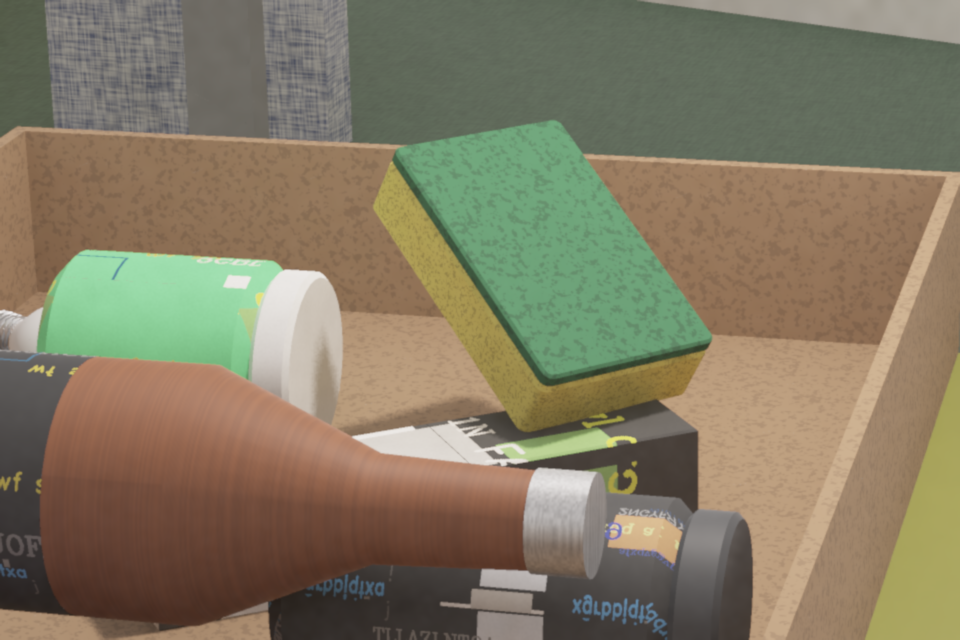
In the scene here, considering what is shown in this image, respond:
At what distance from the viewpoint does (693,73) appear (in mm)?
4602

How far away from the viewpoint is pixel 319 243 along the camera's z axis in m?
1.266

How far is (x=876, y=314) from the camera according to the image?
1.213 meters

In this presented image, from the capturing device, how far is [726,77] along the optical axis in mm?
4575

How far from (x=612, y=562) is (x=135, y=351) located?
0.880 feet

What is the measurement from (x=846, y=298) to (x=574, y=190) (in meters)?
0.178

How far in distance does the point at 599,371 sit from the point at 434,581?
16.1cm

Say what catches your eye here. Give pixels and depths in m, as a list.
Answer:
- bottle (239,497): 0.845 m

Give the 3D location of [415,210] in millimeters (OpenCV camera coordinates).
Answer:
(-23, -38, 1063)

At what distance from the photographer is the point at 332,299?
1.119 meters

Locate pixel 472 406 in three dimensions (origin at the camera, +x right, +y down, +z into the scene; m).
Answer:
(-0.003, 0.033, 1.165)

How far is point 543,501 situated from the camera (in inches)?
33.05

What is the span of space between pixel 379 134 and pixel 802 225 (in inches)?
123.62

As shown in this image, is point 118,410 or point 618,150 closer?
point 118,410

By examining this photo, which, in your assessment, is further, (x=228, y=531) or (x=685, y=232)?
(x=685, y=232)

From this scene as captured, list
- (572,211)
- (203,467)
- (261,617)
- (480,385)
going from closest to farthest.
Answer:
(203,467) → (261,617) → (572,211) → (480,385)

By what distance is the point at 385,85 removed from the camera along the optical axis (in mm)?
4582

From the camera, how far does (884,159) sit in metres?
4.147
